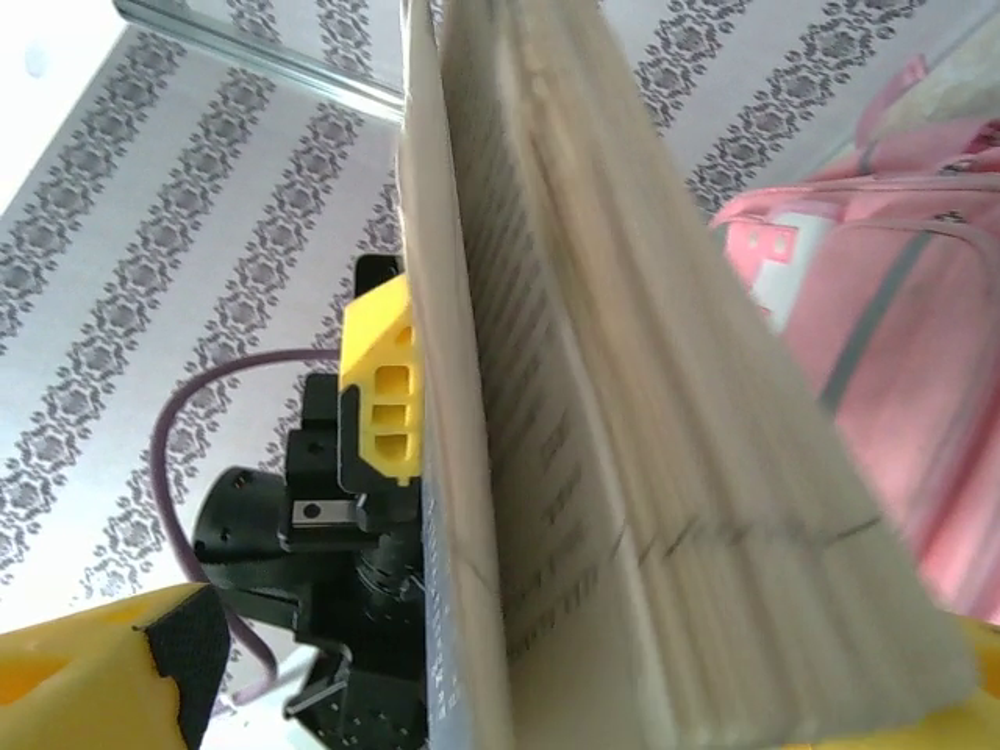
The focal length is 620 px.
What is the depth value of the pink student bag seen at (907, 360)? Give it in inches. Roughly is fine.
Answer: I'd say 11 inches.
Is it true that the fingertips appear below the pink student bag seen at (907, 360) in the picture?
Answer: Yes.
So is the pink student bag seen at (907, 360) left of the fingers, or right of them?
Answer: Right, that's it.
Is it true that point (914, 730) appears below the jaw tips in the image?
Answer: Yes.
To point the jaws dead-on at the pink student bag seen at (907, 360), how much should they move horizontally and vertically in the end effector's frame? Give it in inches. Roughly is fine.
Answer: Move the gripper 8 inches to the right and 2 inches down.
